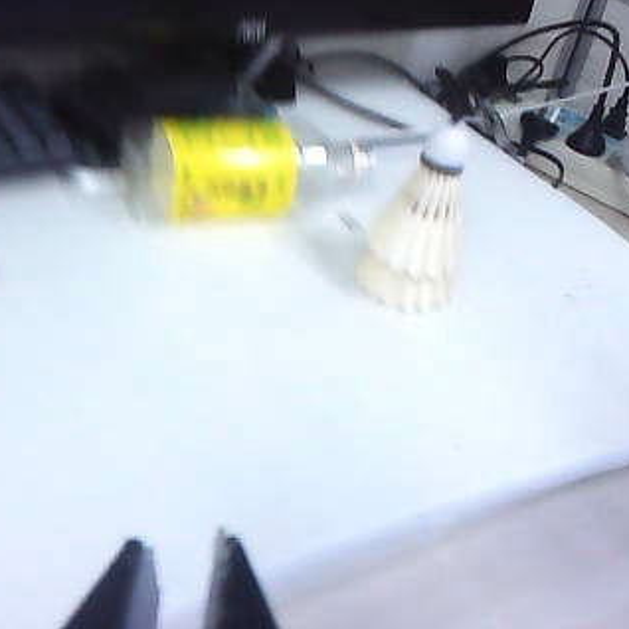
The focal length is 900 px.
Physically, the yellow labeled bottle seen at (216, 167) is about 7 in in length.
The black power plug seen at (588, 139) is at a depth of 33 in.
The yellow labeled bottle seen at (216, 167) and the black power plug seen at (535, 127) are 16 in apart.
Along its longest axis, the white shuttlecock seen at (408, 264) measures 4 in.
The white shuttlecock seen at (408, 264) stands 4 in high.
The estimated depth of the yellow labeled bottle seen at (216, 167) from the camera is 22 in.
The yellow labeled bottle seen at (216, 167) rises 2 in from the tabletop.
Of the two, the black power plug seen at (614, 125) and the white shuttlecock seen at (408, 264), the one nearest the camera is the white shuttlecock.
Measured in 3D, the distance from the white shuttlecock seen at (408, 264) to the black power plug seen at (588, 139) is 15 in.
